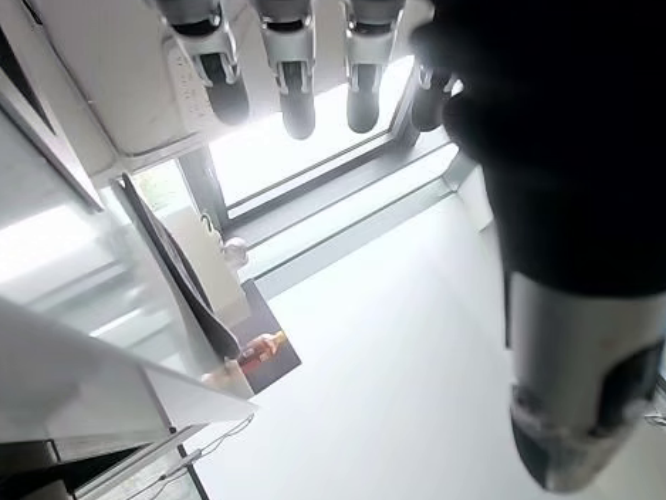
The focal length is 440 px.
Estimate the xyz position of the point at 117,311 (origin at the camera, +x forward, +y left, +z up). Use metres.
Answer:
(0.191, 0.088, -0.025)

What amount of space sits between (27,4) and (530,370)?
73.5cm

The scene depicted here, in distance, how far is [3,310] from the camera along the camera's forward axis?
3.29 inches

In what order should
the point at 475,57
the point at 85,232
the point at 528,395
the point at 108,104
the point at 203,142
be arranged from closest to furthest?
the point at 475,57 → the point at 528,395 → the point at 85,232 → the point at 108,104 → the point at 203,142

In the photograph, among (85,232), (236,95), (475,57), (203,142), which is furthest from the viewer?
(203,142)

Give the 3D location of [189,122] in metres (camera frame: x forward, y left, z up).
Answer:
(0.885, 0.277, 0.249)

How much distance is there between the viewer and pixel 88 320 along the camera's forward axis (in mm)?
134

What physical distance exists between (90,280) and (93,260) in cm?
3.3

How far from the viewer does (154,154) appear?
0.91 m

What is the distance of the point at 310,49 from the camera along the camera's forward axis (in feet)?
0.49

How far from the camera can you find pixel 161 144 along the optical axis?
0.90 m

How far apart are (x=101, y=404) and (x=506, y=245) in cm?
14.8

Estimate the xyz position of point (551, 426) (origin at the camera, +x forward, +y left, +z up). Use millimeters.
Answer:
(74, -38, -31)

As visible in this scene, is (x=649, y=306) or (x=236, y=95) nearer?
(x=649, y=306)

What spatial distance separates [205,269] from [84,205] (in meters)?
0.79

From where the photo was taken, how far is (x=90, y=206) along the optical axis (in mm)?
276

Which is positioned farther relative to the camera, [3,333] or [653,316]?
[3,333]

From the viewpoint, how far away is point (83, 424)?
162 mm

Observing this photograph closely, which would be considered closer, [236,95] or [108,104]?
[236,95]

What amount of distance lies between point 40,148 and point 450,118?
0.711ft

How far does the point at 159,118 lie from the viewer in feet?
2.78

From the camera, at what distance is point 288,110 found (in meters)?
0.17
